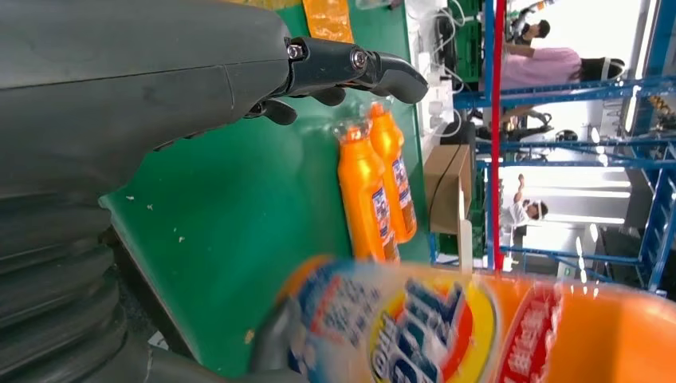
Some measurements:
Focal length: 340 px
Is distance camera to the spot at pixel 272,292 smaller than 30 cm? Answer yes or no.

no

